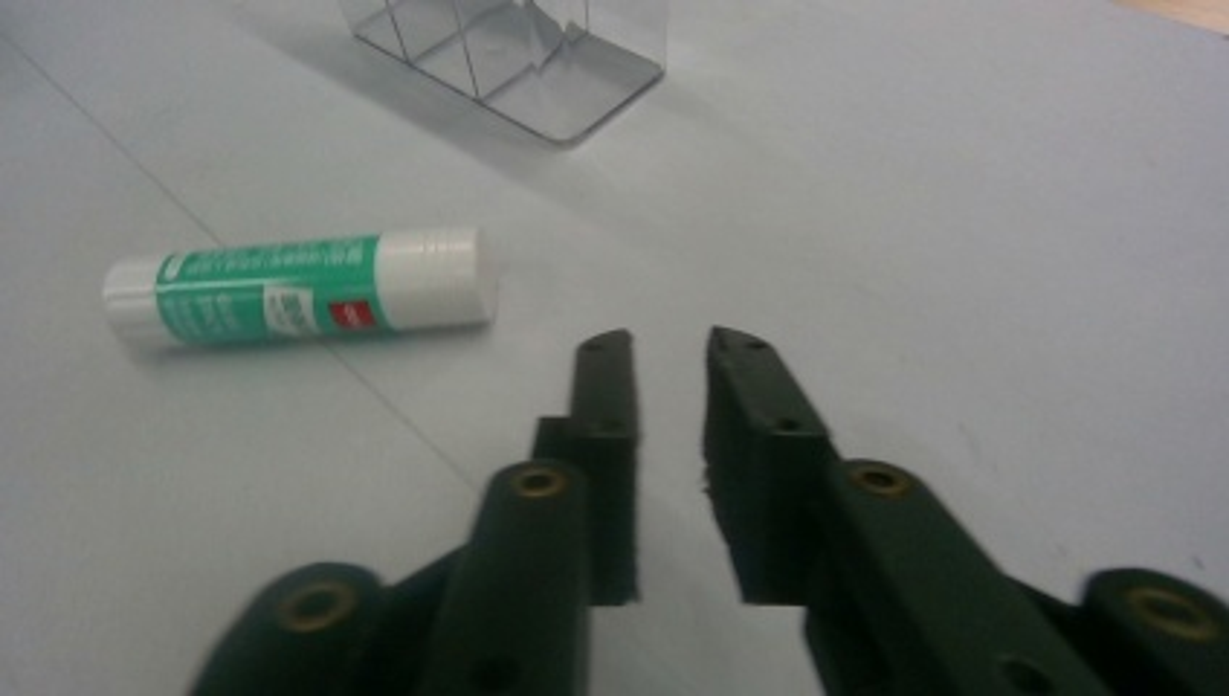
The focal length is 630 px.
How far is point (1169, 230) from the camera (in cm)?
18.4
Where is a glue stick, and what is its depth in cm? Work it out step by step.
Position in the image: (294, 285)
Endpoints: (295, 243), (303, 338)
Size in the image = √((303 − 295)² + (338 − 243)²) = 95 px
Actual size ≈ 2.5 cm
Depth = focal length × actual size / size in the image = 630 × 2.5 / 95 = 16.6 cm
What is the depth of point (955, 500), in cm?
14.3
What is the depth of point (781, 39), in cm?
24.6
